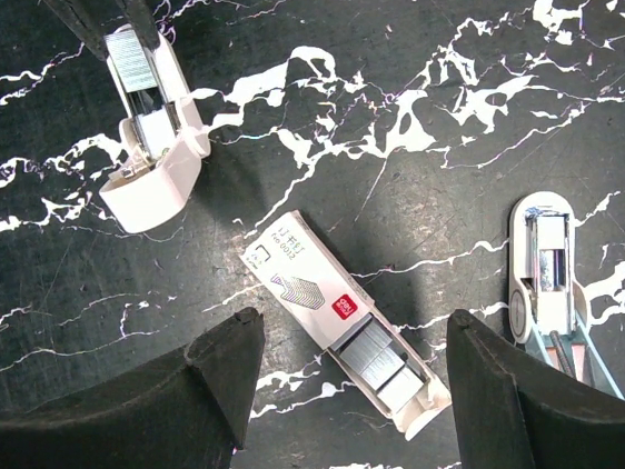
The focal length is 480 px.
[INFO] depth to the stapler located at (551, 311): 204 millimeters
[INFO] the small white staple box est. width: 29 millimeters
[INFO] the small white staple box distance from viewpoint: 200 millimeters
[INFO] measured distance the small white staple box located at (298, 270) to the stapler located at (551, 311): 108 millimeters
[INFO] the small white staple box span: 110 millimeters
